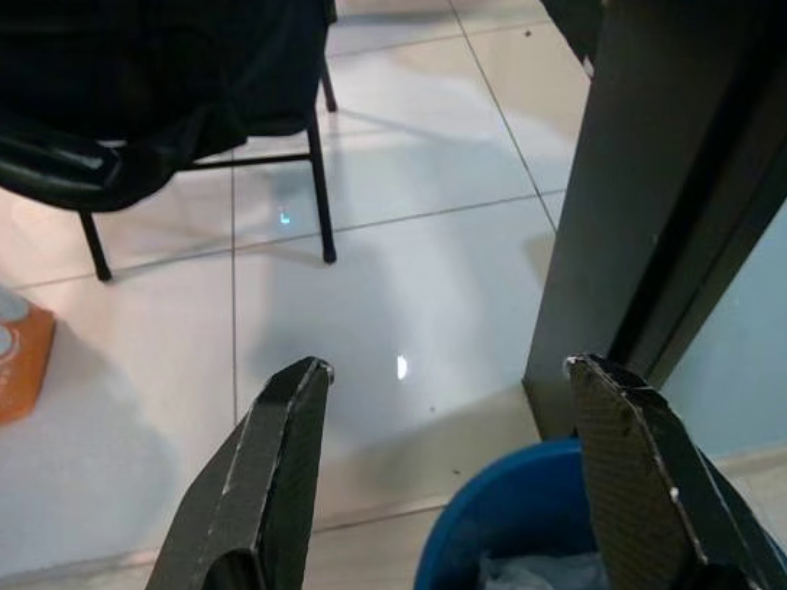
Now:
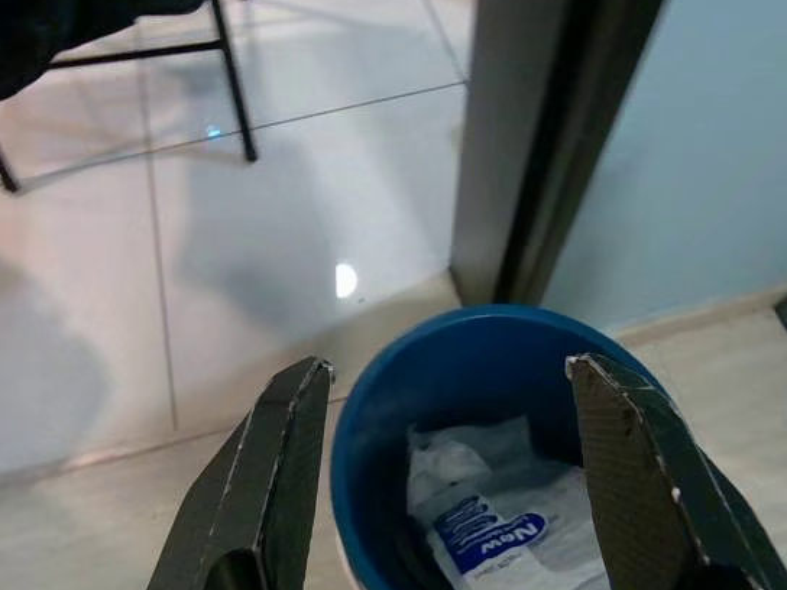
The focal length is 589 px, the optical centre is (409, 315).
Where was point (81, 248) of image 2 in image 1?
[162, 338]
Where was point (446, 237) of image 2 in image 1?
[519, 349]
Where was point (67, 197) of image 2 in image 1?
[154, 289]
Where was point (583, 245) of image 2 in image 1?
[682, 381]
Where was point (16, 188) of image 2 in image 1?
[108, 278]
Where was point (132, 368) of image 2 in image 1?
[199, 463]
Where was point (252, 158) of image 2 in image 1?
[331, 259]
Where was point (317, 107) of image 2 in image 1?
[396, 214]
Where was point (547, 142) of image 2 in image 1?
[657, 285]
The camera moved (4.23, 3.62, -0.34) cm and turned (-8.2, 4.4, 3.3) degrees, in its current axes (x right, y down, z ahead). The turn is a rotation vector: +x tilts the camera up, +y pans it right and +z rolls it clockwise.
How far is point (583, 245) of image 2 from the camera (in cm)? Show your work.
Match in image 1: (682, 381)
Lens distortion: small
Without the rotation = (682, 381) rotated by (8.2, -4.4, -3.3) degrees = (629, 282)
Parallax in x = 629 - 583 = 46 px
Pixels from centre = 629 - 409 = 220 px
Depth = (focal length × move right - pixels from centre × move ahead) / parallax = (589 × 4.23 - 220 × (-0.34)) / 46 = (2491.47 - (-74.8)) / 46 = 2566.27 / 46 = 55.8 cm
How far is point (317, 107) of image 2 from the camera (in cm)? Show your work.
Match in image 1: (396, 214)
Lens distortion: small
Without the rotation = (396, 214) rotated by (8.2, -4.4, -3.3) degrees = (341, 126)
Parallax in x = 341 - 317 = 24 px
Pixels from centre = 341 - 409 = -68 px
Depth = (focal length × move right - pixels from centre × move ahead) / parallax = (589 × 4.23 - (-68) × (-0.34)) / 24 = (2491.47 - 23.12) / 24 = 2468.35 / 24 = 102.8 cm
